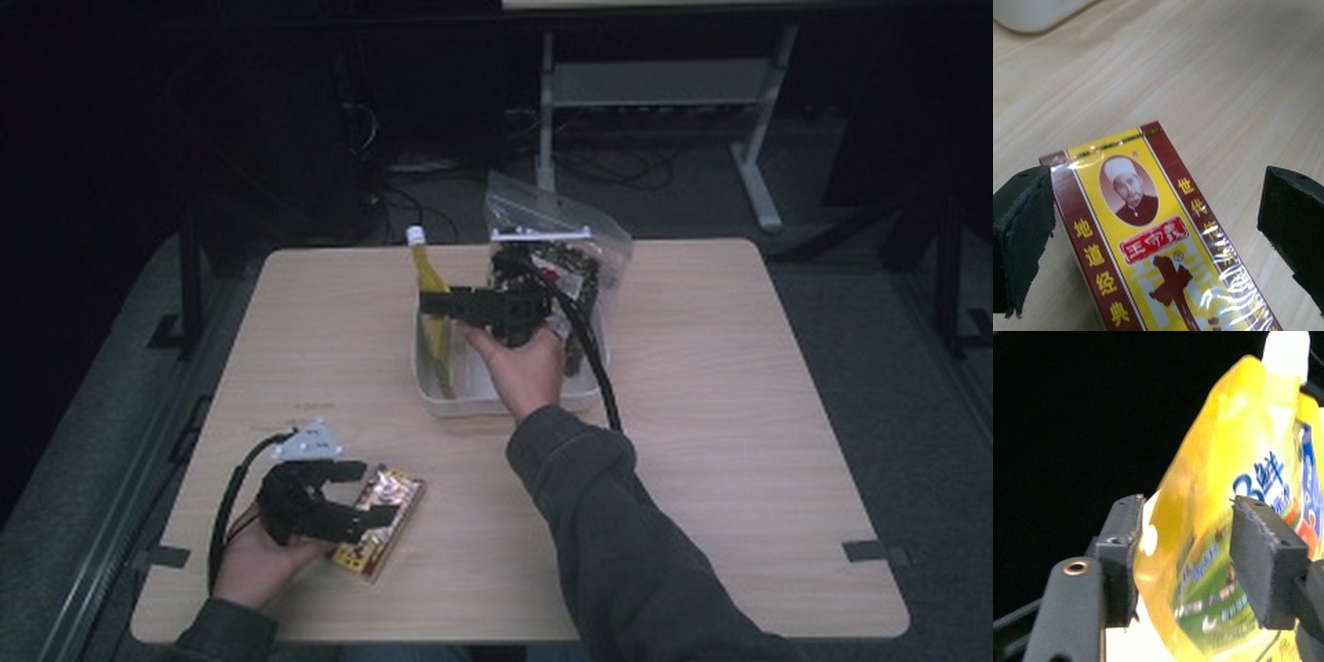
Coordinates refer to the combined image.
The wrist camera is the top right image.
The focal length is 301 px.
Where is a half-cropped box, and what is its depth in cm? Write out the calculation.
Location: (1149, 242)
Opposite edges: (1085, 274), (1218, 220)
Span in pixels = sqrt((1218 - 1085)^2 + (274 - 220)^2) = 144 px
True span ≈ 5.8 cm
Distance = focal length * true span / span in pixels = 301 * 5.8 / 144 = 12.1 cm
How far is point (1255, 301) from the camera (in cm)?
11.3
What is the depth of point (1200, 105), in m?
0.188
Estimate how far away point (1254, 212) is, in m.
0.160
